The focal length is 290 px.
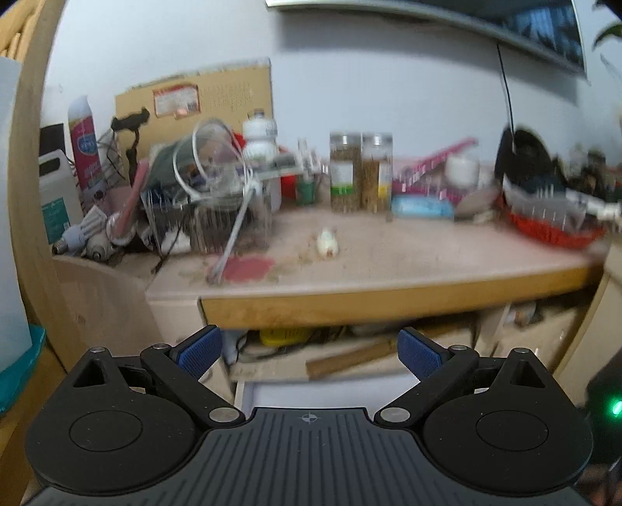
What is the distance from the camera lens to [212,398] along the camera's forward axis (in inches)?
2.63

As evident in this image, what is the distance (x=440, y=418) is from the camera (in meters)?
0.056

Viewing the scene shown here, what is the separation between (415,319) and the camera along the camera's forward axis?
1.562 ft

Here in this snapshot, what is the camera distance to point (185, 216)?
1.219 feet

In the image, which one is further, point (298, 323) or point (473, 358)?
point (298, 323)

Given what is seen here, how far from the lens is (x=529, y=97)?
549mm

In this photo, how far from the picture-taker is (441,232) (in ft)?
1.465

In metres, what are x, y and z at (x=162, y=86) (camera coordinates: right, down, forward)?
(-0.326, -0.390, 0.498)

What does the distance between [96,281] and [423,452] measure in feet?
1.404

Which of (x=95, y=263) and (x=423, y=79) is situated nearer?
(x=95, y=263)

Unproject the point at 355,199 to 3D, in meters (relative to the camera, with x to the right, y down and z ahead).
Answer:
(0.084, -0.116, 0.519)

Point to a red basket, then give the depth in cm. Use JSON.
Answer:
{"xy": [552, 230], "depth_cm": 34.8}

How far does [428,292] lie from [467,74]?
2.018ft

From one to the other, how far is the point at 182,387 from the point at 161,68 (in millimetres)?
730

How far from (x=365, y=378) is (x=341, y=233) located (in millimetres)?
269

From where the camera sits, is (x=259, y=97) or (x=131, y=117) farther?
(x=259, y=97)

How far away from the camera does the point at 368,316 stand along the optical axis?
34.5 cm

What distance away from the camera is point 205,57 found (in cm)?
51.1
